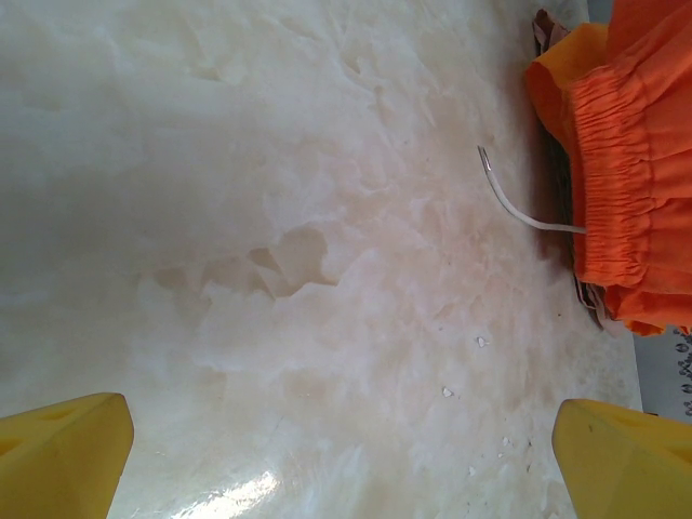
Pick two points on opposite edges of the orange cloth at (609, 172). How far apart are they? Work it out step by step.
Physical span ≈ 21.4 cm
Opposite edges: (609, 27), (609, 309)
Apparent span = 309 - 27 = 282 px
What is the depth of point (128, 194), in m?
0.13
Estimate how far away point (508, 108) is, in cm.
35.3
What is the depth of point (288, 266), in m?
0.17
